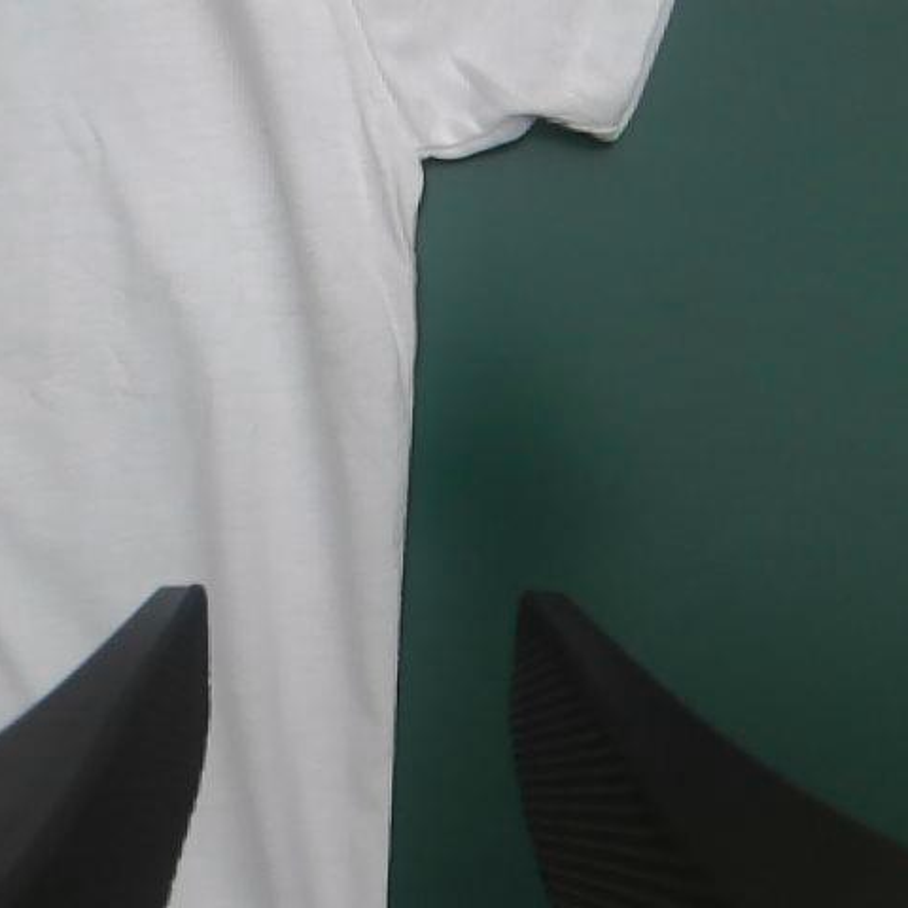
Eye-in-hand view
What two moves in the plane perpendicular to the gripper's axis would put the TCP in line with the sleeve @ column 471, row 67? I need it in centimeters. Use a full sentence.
The in-plane displacement from the gripper axis to the sleeve @ column 471, row 67 amounts to 3.3 centimeters to the right and 7.0 centimeters up.
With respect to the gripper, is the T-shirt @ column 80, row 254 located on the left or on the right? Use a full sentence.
In this image, the T-shirt @ column 80, row 254 sits on the gripper's left.
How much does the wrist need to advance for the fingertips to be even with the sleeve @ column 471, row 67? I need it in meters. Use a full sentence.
The approach depth from the fingertips to the sleeve @ column 471, row 67 is about 0.184 meters.
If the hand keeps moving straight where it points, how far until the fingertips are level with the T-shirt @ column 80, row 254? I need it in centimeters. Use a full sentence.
The remaining forward travel before the fingers are even with the T-shirt @ column 80, row 254 is 17.8 centimeters.
